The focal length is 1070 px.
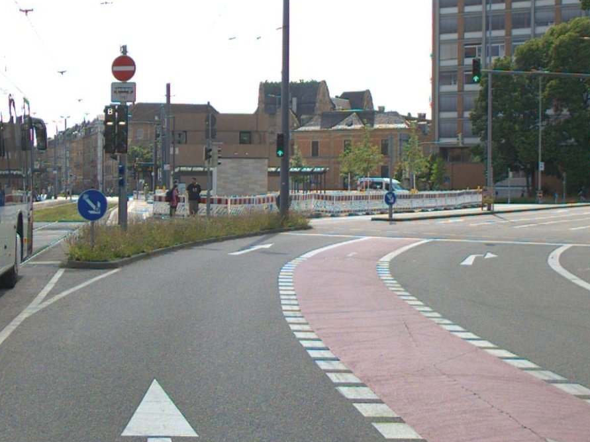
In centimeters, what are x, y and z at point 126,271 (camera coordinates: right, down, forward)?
(-320, 92, 2018)

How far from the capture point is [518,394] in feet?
28.3

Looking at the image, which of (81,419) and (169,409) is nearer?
(81,419)

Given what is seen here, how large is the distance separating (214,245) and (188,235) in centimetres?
121

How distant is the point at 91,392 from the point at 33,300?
691 cm

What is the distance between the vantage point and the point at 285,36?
1507 inches

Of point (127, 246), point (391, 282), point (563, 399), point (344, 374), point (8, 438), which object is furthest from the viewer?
point (127, 246)

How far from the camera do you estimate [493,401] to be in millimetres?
8263

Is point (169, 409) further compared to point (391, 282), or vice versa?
point (391, 282)

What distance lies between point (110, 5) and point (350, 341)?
1500 centimetres

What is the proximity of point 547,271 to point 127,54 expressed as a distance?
34.3 ft

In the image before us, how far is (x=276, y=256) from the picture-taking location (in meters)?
24.5

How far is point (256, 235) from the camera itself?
3329 centimetres

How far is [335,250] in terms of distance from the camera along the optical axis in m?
27.4

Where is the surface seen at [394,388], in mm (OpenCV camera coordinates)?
(788, 1268, 8638)

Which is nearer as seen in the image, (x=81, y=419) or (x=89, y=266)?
(x=81, y=419)

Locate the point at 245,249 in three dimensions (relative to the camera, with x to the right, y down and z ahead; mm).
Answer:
(-1240, 680, 26604)

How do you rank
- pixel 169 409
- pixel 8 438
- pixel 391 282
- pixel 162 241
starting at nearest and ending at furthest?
1. pixel 8 438
2. pixel 169 409
3. pixel 391 282
4. pixel 162 241

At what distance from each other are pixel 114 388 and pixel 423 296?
29.3 ft

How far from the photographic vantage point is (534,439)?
22.9 feet

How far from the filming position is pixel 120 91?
81.1 ft

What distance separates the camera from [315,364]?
981 cm

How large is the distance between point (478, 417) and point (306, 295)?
8.78 meters
